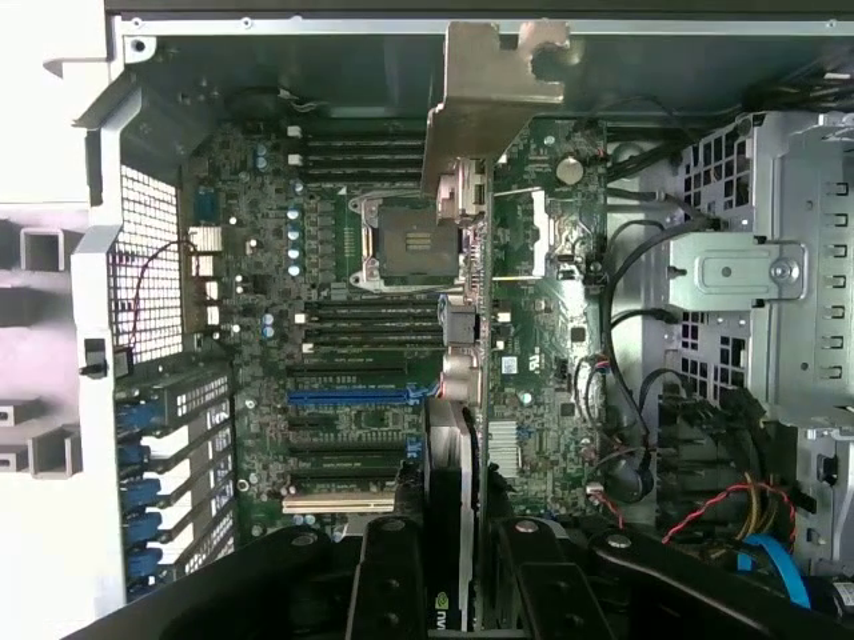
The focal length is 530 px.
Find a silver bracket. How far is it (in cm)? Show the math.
Position in the image: (722, 272)
Endpoints: (670, 272), (803, 272)
Size in the image = 803 - 670 = 133 px
Physical size ≈ 8.4 cm
Distance = focal length * physical size / size in the image = 530 * 8.4 / 133 = 33.5 cm
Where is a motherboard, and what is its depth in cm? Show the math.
Position in the image: (336, 267)
Endpoints: (207, 331), (597, 327)
Size in the image = sqrt((597 - 207)^2 + (331 - 327)^2) = 390 px
Physical size ≈ 29.2 cm
Distance = focal length * physical size / size in the image = 530 * 29.2 / 390 = 39.7 cm
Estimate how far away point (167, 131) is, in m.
0.297
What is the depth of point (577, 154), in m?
0.393
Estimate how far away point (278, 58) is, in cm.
27.3
